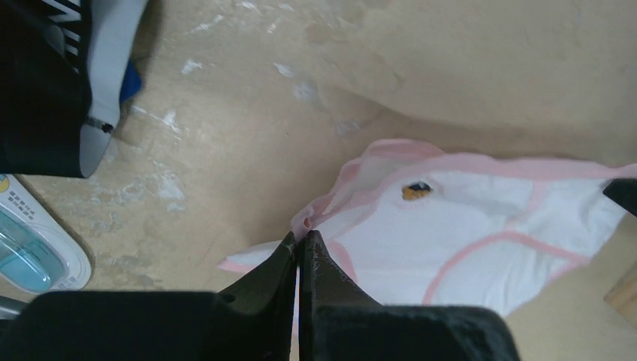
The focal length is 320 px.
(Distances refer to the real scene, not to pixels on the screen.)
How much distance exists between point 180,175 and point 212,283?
0.098 m

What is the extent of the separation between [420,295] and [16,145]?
290mm

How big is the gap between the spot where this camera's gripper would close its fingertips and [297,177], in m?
0.093

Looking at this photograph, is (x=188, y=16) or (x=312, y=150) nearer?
(x=188, y=16)

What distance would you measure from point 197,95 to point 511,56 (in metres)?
0.206

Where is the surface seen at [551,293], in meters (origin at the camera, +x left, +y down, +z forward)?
(-0.211, 0.102, 0.295)

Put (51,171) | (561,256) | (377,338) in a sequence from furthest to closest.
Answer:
1. (561,256)
2. (51,171)
3. (377,338)

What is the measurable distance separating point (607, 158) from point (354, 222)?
20.1 centimetres

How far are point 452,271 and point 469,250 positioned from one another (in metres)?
0.025

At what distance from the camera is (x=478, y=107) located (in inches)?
8.75

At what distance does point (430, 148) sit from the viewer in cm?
22.4

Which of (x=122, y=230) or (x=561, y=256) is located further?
(x=561, y=256)

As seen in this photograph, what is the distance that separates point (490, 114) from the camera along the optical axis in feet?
0.737

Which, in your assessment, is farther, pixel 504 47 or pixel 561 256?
pixel 561 256

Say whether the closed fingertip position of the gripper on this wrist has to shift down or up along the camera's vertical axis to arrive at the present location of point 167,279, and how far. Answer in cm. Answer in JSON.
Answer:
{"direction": "down", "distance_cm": 5.4}

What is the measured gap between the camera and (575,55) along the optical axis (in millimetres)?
212

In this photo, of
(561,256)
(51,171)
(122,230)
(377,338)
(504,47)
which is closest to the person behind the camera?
(377,338)

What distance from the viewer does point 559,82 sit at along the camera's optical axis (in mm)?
218

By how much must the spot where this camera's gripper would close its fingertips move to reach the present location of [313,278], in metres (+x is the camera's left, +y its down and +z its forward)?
(-0.005, 0.002, -0.057)

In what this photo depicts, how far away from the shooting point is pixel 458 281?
275 mm

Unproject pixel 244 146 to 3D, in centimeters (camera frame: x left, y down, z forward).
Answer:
(5.4, -2.6, 22.3)

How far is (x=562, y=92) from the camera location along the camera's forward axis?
0.221 m

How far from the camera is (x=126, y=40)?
0.173 meters

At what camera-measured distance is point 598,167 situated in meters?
0.225

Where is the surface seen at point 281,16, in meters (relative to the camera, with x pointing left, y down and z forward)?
(0.025, -0.100, 0.193)

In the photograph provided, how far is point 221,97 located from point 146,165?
0.074m

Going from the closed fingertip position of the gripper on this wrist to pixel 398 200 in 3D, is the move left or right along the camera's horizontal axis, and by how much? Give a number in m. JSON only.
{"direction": "right", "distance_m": 0.059}
